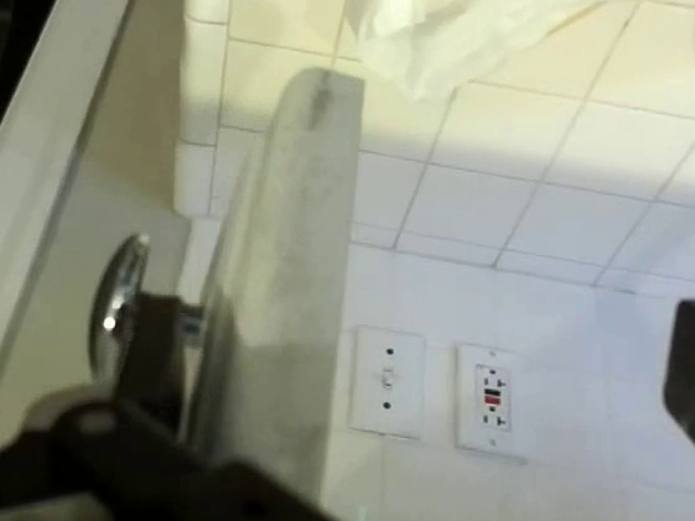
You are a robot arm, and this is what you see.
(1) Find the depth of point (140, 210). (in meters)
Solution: 0.985 meters.
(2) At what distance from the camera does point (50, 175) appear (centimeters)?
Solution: 97.7 centimeters.
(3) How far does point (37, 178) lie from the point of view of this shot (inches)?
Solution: 38.1 inches.
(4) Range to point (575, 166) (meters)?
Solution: 0.881 meters.
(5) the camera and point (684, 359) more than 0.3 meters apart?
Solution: No.
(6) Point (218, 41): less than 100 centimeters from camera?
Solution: Yes.
